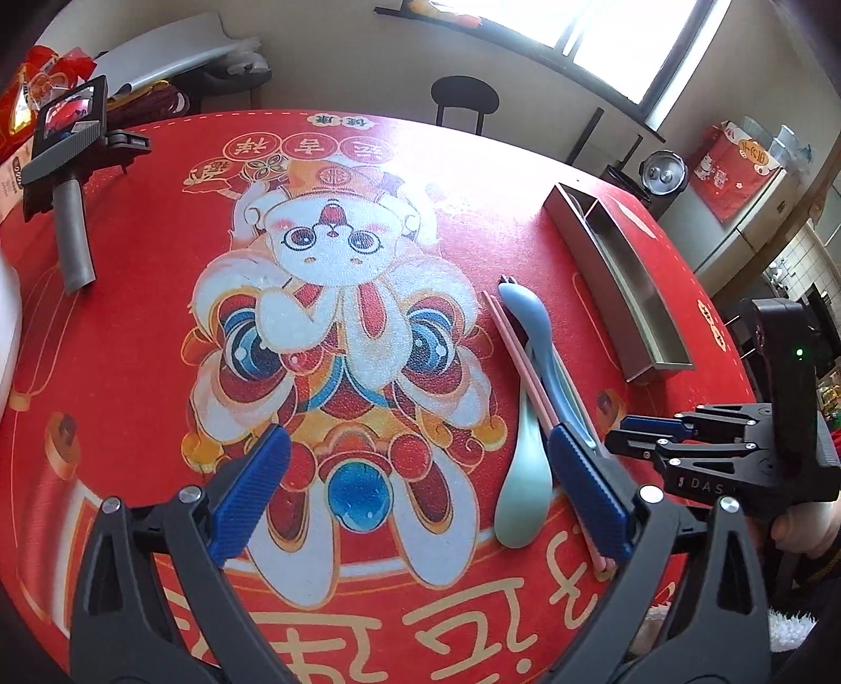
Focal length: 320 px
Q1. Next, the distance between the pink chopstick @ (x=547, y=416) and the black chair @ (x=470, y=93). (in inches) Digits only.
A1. 38.7

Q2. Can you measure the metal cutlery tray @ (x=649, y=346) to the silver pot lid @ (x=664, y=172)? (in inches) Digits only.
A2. 62.8

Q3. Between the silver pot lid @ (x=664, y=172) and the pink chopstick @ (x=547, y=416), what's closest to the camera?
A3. pink chopstick

